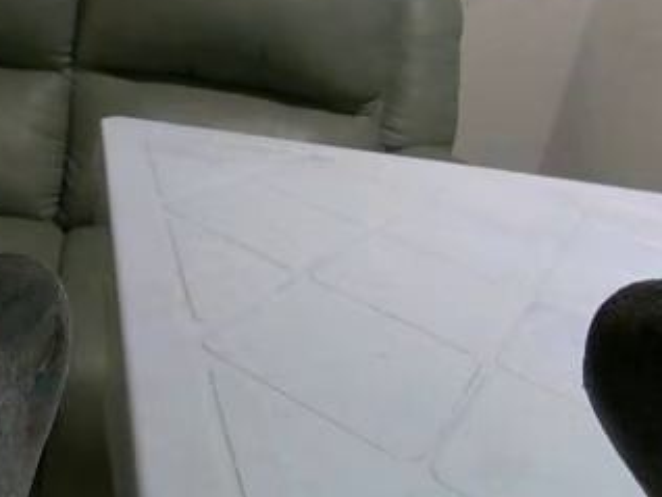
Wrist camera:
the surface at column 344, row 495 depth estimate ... 28.6 cm.
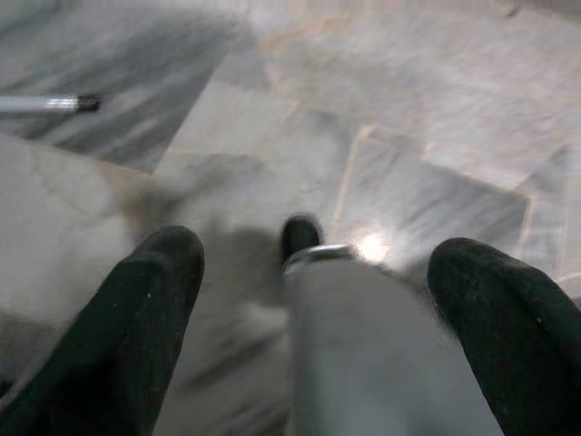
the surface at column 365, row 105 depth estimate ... 63.0 cm.
